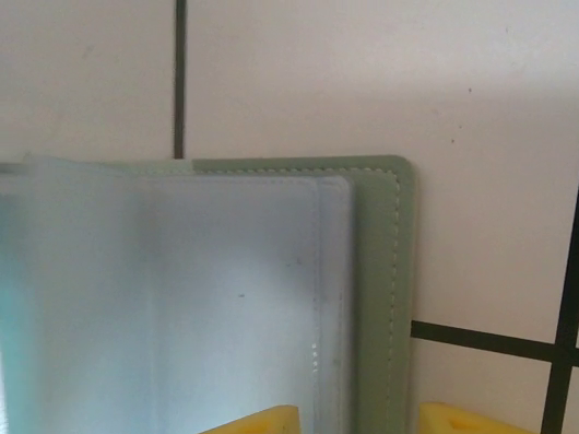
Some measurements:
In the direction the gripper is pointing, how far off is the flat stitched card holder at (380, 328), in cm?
1.4 cm
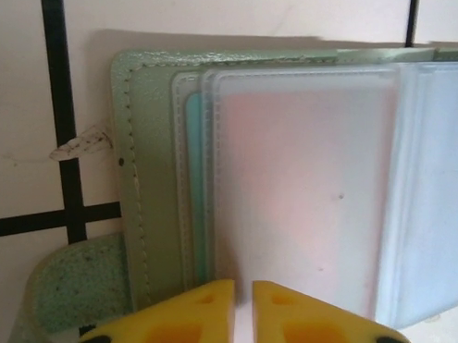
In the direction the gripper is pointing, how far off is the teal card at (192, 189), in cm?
0.7 cm
